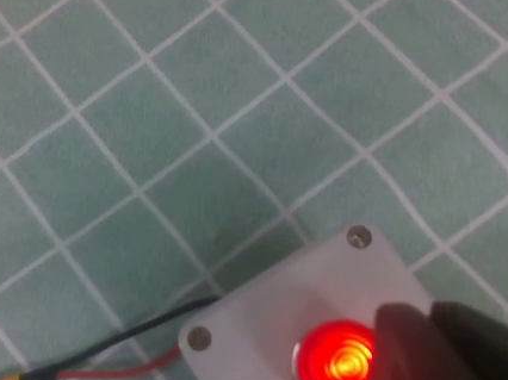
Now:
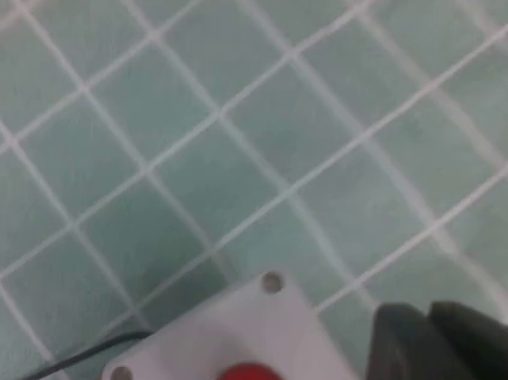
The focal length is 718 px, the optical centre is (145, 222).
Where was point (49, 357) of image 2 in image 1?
[119, 324]
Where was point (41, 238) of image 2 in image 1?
[107, 206]
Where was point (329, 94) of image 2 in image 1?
[402, 54]
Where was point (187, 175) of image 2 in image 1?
[256, 140]
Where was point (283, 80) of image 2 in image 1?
[353, 42]
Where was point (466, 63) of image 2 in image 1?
out of view
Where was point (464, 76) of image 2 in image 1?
out of view
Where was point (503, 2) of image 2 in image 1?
out of view
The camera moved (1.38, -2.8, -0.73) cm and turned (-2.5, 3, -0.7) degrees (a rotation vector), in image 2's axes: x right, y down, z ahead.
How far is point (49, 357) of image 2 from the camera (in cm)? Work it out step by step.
In image 1: (119, 324)
Lens distortion: small
Without the rotation = (119, 324) rotated by (2.5, -3, 0.7) degrees = (80, 292)
Parallax in y = 292 - 357 = -65 px
Pixels from centre = 292 - 222 = 70 px
Depth = (focal length · move down - pixels from centre · move ahead) / parallax = (718 · (-2.8) - 70 · (-0.73)) / (-65) = (-2010.4 - (-51.1)) / (-65) = -1959.3 / (-65) = 30.1 cm
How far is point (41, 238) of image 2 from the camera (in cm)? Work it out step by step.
In image 1: (107, 206)
Lens distortion: small
Without the rotation = (107, 206) rotated by (2.5, -3, 0.7) degrees = (69, 174)
Parallax in y = 174 - 238 = -64 px
Pixels from centre = 174 - 222 = -48 px
Depth = (focal length · move down - pixels from centre · move ahead) / parallax = (718 · (-2.8) - (-48) · (-0.73)) / (-64) = (-2010.4 - 35.04) / (-64) = -2045.44 / (-64) = 32.0 cm
